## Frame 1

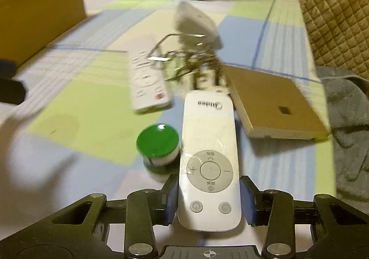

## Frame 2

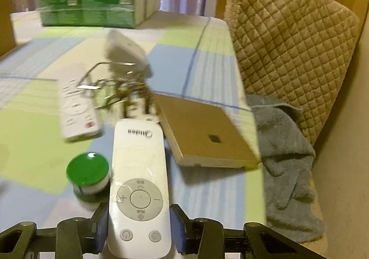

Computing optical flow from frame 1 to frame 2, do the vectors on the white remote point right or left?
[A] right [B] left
[B]
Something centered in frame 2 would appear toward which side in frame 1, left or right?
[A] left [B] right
[B]
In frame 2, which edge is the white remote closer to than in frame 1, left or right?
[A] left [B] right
[A]
